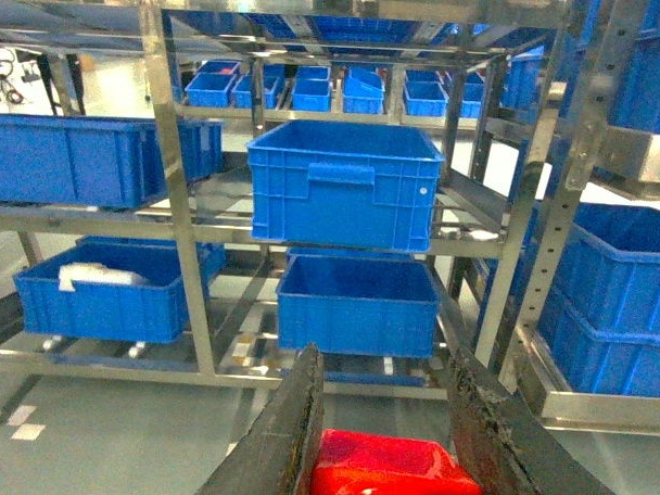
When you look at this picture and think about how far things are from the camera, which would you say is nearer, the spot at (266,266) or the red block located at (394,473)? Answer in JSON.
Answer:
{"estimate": "red block located at (394,473)"}
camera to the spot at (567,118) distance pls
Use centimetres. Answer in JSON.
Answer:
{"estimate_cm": 84.4}
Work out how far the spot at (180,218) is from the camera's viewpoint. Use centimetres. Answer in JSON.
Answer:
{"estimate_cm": 83.5}
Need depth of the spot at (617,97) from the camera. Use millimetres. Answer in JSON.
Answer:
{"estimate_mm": 807}
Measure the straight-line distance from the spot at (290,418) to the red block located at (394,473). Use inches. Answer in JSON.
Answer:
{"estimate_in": 0.9}
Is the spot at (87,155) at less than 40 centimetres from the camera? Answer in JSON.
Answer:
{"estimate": false}
